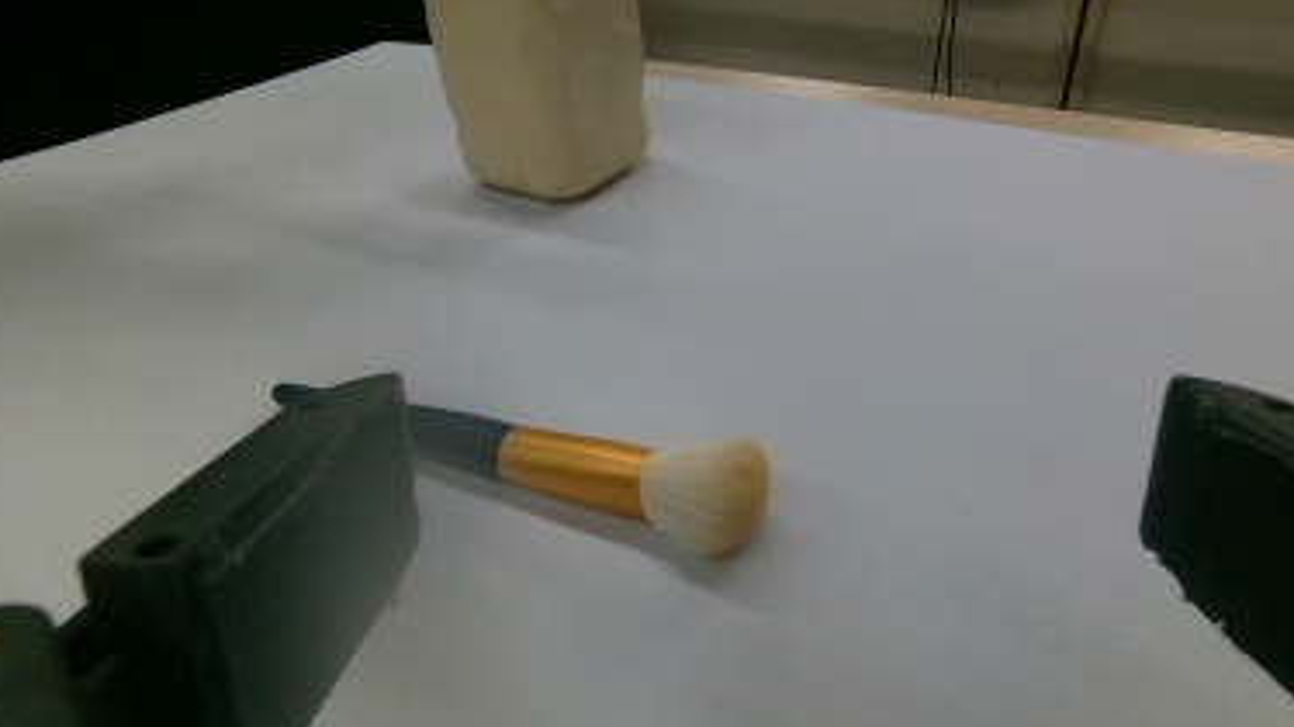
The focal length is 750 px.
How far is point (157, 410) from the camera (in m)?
0.260
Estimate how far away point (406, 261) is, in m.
0.336
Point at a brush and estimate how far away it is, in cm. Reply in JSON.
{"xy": [690, 489], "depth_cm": 18.5}
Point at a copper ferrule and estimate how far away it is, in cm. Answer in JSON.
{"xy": [579, 469], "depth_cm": 20.4}
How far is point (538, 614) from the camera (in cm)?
18.5
